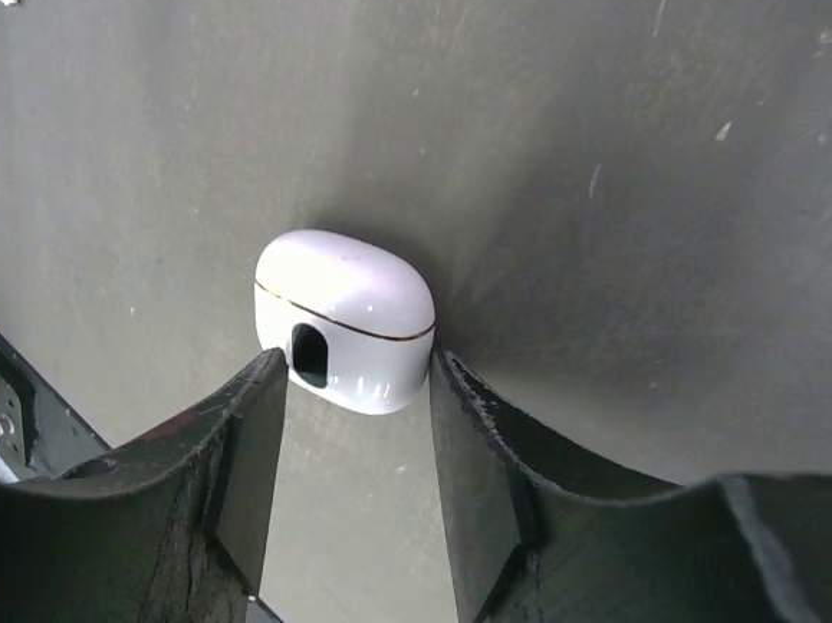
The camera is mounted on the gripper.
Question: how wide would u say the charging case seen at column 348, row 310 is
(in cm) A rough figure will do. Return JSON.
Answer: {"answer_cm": 5}

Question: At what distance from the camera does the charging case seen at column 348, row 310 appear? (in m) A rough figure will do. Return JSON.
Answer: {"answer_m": 0.13}

